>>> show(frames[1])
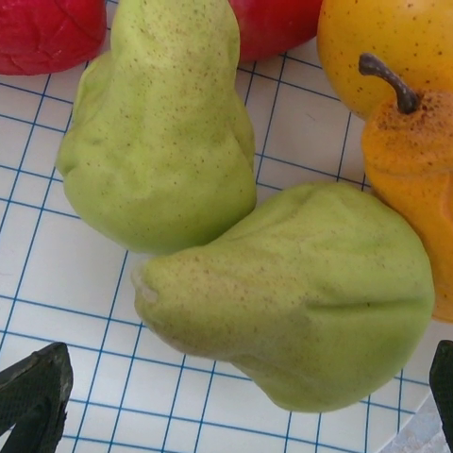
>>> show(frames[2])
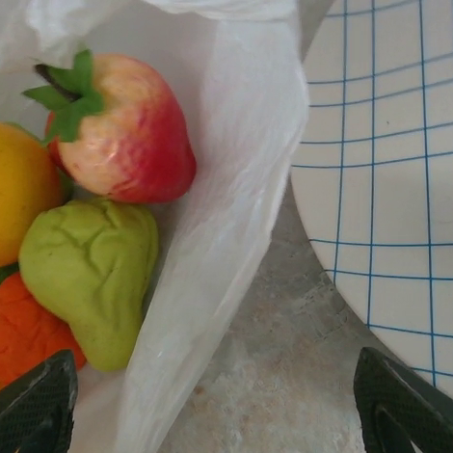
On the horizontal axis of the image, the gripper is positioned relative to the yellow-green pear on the right.
